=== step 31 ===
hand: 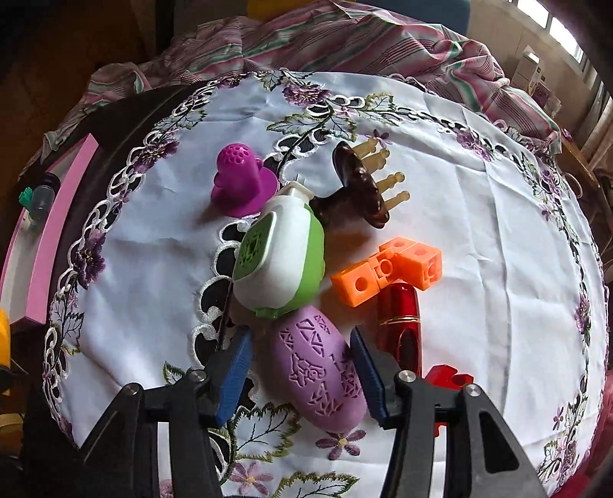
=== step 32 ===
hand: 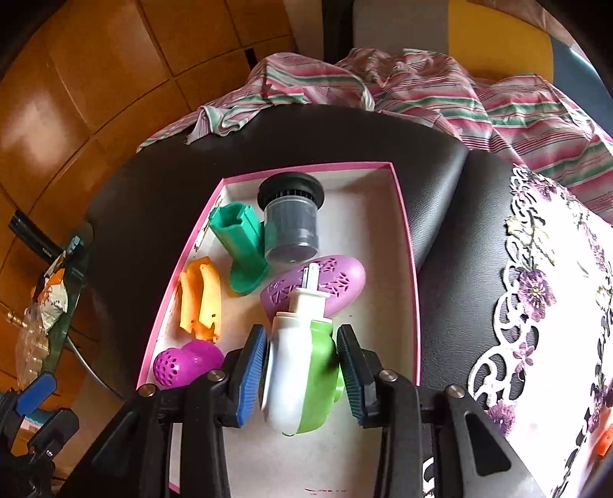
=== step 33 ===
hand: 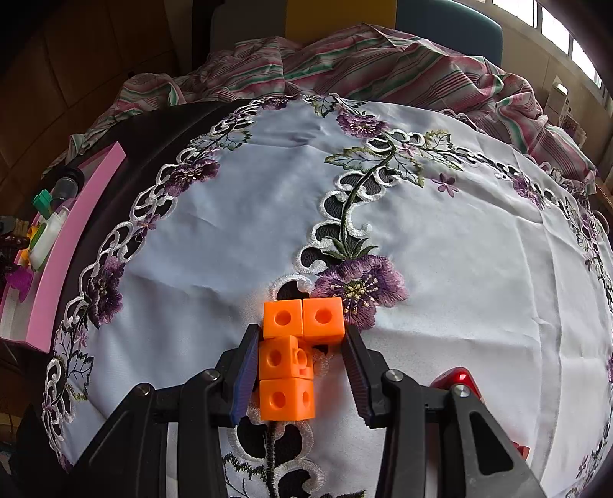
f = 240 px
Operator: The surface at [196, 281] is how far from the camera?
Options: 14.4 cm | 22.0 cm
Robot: 14.4 cm
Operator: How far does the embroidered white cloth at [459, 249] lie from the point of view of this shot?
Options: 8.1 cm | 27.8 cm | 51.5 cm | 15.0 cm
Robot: 15.0 cm
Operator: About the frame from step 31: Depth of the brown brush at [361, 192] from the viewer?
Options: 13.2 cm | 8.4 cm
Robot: 13.2 cm
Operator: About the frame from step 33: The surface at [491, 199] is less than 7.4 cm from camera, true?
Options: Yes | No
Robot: No
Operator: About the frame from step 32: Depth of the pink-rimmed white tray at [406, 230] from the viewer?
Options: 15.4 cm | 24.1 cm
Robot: 15.4 cm
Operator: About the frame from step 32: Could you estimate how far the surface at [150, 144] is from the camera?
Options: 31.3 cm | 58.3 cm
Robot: 58.3 cm
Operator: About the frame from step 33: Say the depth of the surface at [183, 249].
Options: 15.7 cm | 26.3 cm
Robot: 15.7 cm
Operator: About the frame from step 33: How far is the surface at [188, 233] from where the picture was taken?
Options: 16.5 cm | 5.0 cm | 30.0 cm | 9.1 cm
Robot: 16.5 cm
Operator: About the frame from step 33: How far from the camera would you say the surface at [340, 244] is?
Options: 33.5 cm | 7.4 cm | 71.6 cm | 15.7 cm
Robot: 15.7 cm
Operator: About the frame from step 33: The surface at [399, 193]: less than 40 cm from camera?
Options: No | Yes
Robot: Yes
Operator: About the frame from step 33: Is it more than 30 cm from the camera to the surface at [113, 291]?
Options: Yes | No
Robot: No
